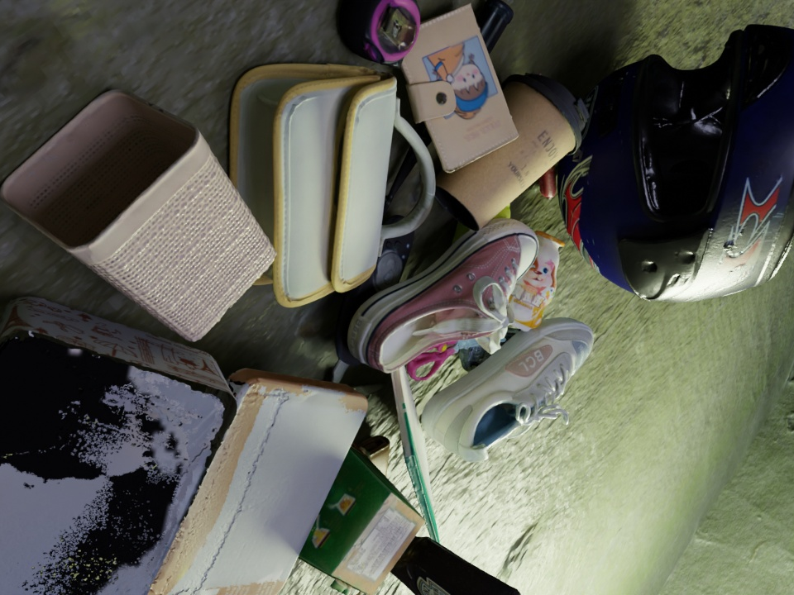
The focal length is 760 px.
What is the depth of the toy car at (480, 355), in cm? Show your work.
Opposite edges: (458, 357), (521, 331)
True span parallel to the image plane: about 7.9 cm
Span in the image = sqrt((521 - 458)^2 + (357 - 331)^2) = 68 px
Distance = focal length * true span / span in the image = 760 * 7.9 / 68 = 88.3 cm
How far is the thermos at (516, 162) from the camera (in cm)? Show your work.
Opposite edges: (564, 86), (451, 213)
True span parallel to the image plane: about 15.5 cm
Span in the image = sqrt((564 - 451)^2 + (213 - 86)^2) = 170 px
Distance = focal length * true span / span in the image = 760 * 15.5 / 170 = 69.3 cm
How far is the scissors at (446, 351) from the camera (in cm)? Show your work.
Opposite edges: (406, 370), (482, 348)
True span parallel to the image plane: about 8.5 cm
Span in the image = sqrt((482 - 406)^2 + (370 - 348)^2) = 79 px
Distance = focal length * true span / span in the image = 760 * 8.5 / 79 = 81.8 cm
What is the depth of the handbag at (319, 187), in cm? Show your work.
Opposite edges: (299, 64), (299, 307)
True span parallel to the image plane: about 18.1 cm
Span in the image = 307 - 64 = 243 px
Distance = focal length * true span / span in the image = 760 * 18.1 / 243 = 56.6 cm
